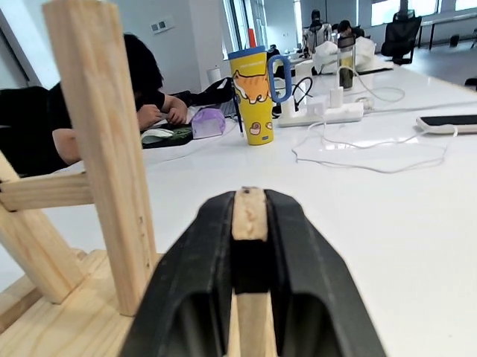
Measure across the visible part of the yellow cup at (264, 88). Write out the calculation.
Physical span ≈ 17.8 cm
Endpoints: (256, 48), (273, 129)
Span in the image = √((273 - 256)² + (129 - 48)²) = 83 px
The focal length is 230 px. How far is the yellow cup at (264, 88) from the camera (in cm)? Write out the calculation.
Depth = focal length · physical span / span in the image = 230 · 17.8 / 83 = 49.3 cm
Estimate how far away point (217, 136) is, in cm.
69.1
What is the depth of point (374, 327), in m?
0.05
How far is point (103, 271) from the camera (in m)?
0.23
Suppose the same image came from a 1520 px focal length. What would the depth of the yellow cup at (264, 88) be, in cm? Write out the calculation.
Depth = focal length · physical span / span in the image = 1520 · 17.8 / 83 = 326.0 cm
